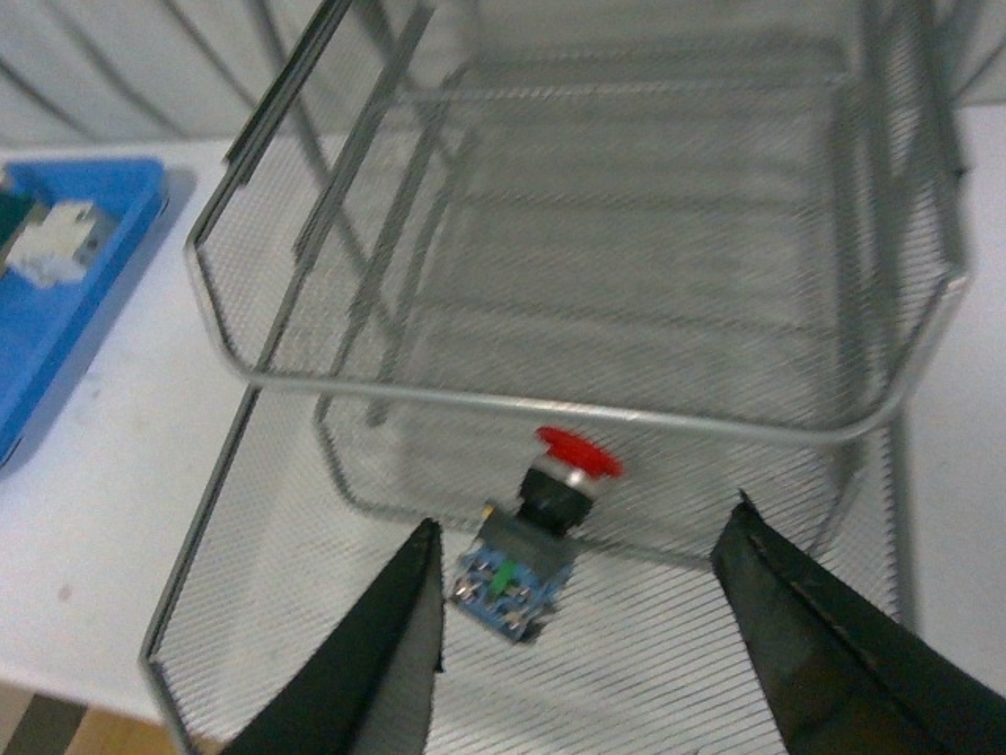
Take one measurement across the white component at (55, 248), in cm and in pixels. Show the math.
True size: about 8.3 cm
Opposite edges: (33, 282), (87, 203)
Size in the image = sqrt((87 - 33)^2 + (282 - 203)^2) = 96 px
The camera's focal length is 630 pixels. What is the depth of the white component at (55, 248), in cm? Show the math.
Distance from the camera = focal length * true size / size in the image = 630 * 8.3 / 96 = 54.5 cm
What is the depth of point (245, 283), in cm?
26.8
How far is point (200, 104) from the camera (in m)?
0.548
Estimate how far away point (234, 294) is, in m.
0.259
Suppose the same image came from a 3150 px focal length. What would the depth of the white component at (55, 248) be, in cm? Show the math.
Distance from the camera = focal length * true size / size in the image = 3150 * 8.3 / 96 = 272.3 cm
